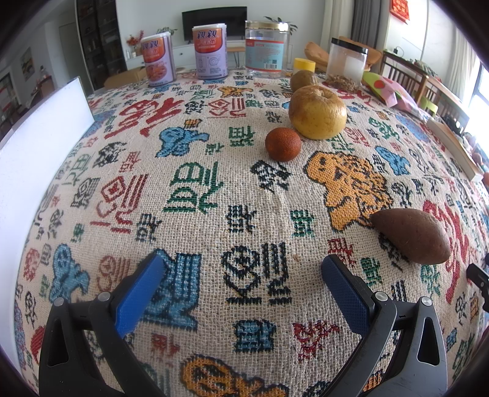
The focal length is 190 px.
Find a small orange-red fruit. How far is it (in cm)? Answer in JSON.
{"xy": [283, 144], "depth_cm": 15.0}
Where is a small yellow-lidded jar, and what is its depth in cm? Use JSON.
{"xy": [303, 64], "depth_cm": 29.6}
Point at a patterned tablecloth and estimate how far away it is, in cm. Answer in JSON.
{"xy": [213, 189], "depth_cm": 14.8}
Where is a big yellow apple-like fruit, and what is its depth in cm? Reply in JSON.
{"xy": [317, 111], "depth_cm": 15.3}
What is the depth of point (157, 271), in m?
0.10
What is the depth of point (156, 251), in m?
0.12
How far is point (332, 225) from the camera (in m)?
0.13
